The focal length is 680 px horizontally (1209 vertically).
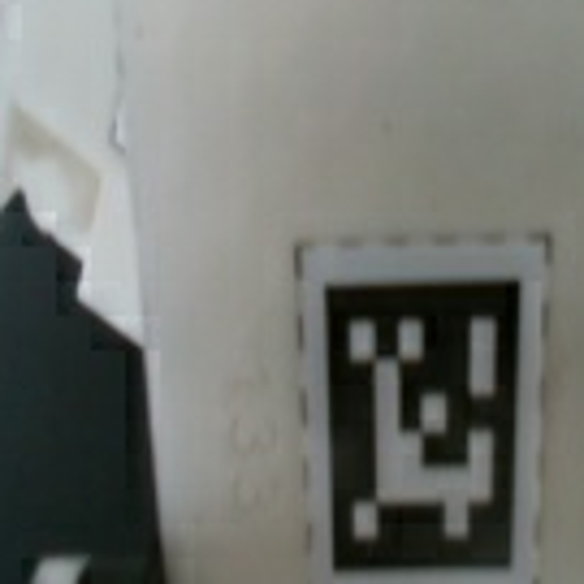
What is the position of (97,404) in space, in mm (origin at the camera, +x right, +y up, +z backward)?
(-72, -24, -270)

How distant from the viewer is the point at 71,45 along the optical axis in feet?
0.375

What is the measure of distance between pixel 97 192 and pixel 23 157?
1.2cm

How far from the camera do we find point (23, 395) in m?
0.273

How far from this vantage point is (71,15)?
0.113 metres

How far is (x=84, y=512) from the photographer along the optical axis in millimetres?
281

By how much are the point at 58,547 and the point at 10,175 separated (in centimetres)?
18.6

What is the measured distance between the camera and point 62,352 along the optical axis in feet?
0.874

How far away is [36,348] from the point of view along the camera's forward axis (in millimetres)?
267

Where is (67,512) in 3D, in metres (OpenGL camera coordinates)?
(-0.087, -0.048, -0.282)

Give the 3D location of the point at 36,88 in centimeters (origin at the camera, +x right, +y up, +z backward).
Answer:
(-4.1, 1.9, -11.6)

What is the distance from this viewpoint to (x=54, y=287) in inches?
10.27

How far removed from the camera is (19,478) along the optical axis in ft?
0.922

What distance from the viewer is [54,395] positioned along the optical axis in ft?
0.889
